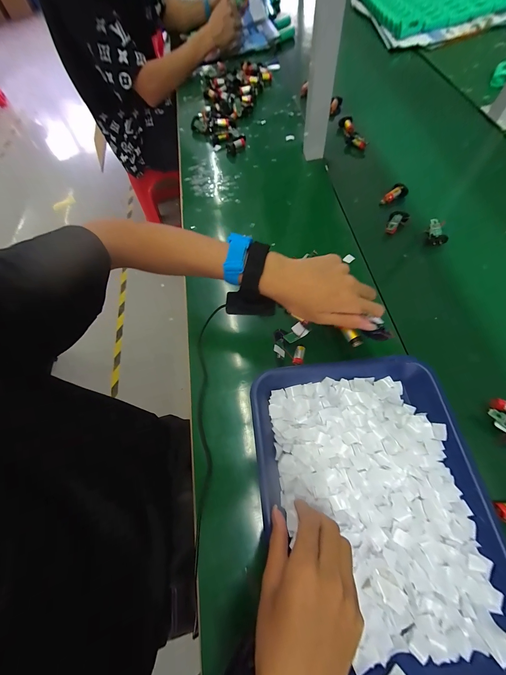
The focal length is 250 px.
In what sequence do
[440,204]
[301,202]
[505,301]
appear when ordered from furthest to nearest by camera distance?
[440,204], [301,202], [505,301]

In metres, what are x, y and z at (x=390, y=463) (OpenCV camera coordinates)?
(0.172, 0.161, 0.302)

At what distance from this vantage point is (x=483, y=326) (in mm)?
468

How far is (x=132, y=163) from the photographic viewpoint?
104.6cm

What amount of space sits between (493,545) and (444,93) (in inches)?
39.79

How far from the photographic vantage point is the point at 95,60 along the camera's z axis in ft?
2.480

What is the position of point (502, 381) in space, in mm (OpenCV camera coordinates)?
(441, 83, 446)

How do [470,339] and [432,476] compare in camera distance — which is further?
[470,339]

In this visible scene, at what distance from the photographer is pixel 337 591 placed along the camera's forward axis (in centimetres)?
17.7

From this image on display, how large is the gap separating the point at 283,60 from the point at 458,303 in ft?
3.416

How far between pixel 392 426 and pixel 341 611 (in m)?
0.210

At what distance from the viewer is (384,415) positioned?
33.1 cm

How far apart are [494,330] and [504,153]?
469 millimetres

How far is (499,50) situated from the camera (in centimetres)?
76.9

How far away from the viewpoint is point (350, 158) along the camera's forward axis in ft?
2.136

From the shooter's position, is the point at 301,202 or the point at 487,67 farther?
the point at 487,67

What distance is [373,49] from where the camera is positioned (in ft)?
2.851

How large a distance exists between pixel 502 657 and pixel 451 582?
63 millimetres

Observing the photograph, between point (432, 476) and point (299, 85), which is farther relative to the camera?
point (299, 85)

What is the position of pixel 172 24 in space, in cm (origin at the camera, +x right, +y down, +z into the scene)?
(-31.1, -119.2, 102.5)

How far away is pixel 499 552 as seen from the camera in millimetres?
249

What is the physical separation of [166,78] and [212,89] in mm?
149

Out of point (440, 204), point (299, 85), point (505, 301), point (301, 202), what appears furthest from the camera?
point (299, 85)
